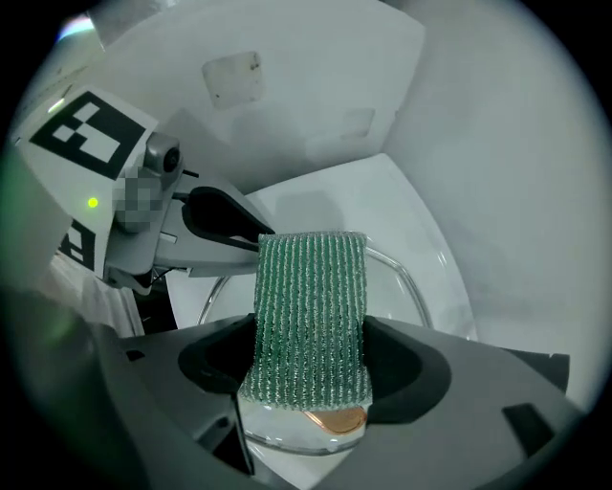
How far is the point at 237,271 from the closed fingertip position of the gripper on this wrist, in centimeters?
6.1

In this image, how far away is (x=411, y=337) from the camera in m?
0.04

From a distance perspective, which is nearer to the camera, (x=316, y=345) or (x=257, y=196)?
(x=316, y=345)

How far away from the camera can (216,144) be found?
0.496ft

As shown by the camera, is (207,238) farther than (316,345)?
Yes

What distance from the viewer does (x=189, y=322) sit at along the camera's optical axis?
0.15 meters

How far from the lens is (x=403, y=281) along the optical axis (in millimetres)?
166

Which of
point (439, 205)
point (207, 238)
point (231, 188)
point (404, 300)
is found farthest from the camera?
point (439, 205)

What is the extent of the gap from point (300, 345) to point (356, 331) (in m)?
0.03

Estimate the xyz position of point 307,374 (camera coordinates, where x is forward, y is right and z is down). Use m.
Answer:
(0.063, 0.000, 0.071)

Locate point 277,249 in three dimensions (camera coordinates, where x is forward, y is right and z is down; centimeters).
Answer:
(9.7, -2.0, 0.3)

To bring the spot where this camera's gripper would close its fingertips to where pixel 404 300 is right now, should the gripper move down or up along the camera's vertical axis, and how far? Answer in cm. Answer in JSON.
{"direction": "down", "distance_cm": 2.1}

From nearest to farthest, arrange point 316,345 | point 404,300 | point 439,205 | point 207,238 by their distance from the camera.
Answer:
point 316,345 < point 207,238 < point 404,300 < point 439,205

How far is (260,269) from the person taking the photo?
9.4cm

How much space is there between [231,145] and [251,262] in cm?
16.9

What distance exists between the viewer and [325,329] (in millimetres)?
74

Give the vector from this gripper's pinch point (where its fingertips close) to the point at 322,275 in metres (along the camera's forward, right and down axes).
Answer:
(-0.019, 0.017, -0.034)

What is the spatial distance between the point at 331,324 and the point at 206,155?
0.798ft

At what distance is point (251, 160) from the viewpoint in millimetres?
197

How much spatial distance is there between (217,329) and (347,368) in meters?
0.07

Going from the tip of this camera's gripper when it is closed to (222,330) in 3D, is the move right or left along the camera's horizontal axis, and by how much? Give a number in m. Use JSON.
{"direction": "left", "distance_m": 0.032}

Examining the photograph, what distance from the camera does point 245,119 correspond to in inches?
5.39

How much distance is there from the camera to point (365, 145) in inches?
9.48

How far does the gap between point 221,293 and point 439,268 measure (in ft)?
1.02

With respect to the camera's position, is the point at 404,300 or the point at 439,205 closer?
the point at 404,300

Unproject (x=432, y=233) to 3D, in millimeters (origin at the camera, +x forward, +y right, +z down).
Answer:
(181, 193, -17)

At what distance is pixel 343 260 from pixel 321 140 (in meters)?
0.21
